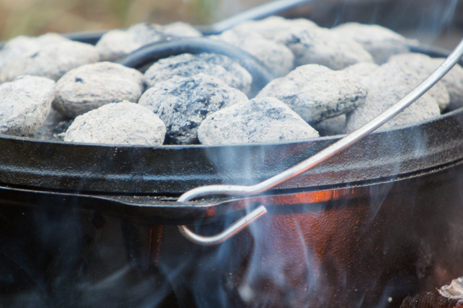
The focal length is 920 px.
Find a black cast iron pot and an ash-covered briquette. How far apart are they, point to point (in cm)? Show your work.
Black cast iron pot: pixel (134, 255), depth ≈ 42.1 cm
Ash-covered briquette: pixel (255, 123), depth ≈ 43.9 cm
Difference in the image plane ≈ 8.3 cm
Depth difference = 43.9 - 42.1 = 1.8 cm
Total distance = sqrt(difference in the image plane^2 + depth difference^2) = sqrt(8.3^2 + 1.8^2) = 8.5 cm
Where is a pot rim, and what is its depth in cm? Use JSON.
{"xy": [174, 161], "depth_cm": 41.5}
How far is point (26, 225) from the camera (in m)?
0.44
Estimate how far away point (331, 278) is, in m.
0.45
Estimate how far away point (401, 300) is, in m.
0.47
